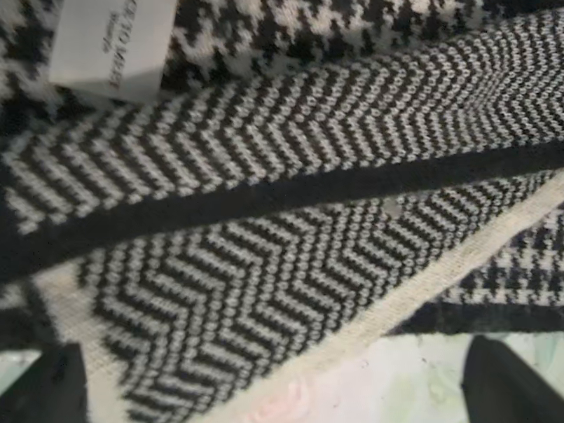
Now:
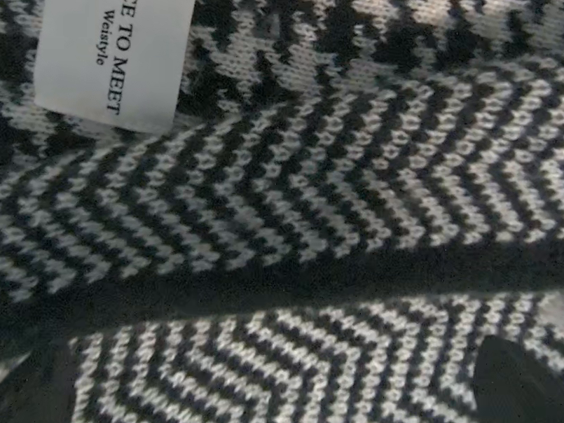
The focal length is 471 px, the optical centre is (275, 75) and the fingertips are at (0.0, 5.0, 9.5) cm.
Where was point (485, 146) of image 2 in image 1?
[356, 106]
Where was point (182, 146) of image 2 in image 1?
[179, 106]
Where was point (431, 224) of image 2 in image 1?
[325, 157]
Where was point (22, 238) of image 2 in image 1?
[65, 174]
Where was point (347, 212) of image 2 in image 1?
[278, 151]
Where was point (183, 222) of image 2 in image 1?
[178, 159]
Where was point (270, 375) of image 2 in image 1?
[224, 270]
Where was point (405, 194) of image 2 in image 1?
[311, 138]
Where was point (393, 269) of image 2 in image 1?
[303, 188]
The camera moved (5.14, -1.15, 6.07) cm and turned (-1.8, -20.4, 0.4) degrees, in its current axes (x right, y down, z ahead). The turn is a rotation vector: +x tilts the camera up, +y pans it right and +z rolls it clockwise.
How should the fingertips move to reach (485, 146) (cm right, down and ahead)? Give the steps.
In image 1: (356, 106)
Lens distortion: small
Without the rotation = (356, 106) rotated by (1.8, 20.4, -0.4) degrees = (549, 93)
Shift in x = 549 - 485 = 64 px
Pixels from centre = 549 - 275 = 274 px
Depth = (focal length · move right - pixels from centre · move ahead) / shift = (471 · 5.14 - 274 · 6.07) / 64 = (2420.94 - 1663.18) / 64 = 757.76 / 64 = 11.8 cm
Right of the camera = (x - centre x) · depth / focal length = (485 - 275) · 11.8 / 471 = 5.3 cm
Down from the camera = (y - centre y) · depth / focal length = (146 - 75) · 11.8 / 471 = 1.8 cm
From the fingertips = (right, down, depth) - fingertips = (5.3, 1.8, 11.8) - (0.0, 5.0, 9.5) = (5.3, -3.2, 2.3) cm
Between the fingers? no
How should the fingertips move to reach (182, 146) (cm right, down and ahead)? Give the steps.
In image 1: (179, 106)
Lens distortion: small
Without the rotation = (179, 106) rotated by (1.8, 20.4, -0.4) degrees = (349, 91)
Shift in x = 349 - 182 = 167 px
Pixels from centre = 349 - 275 = 74 px
Depth = (focal length · move right - pixels from centre · move ahead) / shift = (471 · 5.14 - 74 · 6.07) / 167 = (2420.94 - 449.18) / 167 = 1971.76 / 167 = 11.8 cm
Right of the camera ≈ -2.3 cm
Down from the camera ≈ 1.6 cm
From the fingertips = (right, down, depth) - fingertips = (-2.3, 1.6, 11.8) - (0.0, 5.0, 9.5) = (-2.3, -3.4, 2.3) cm
Between the fingers? no
